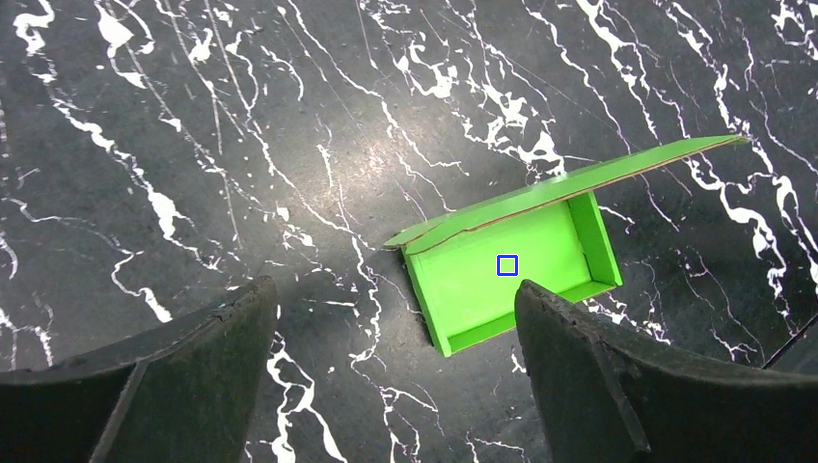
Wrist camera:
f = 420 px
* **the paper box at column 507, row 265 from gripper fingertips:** 15 centimetres.
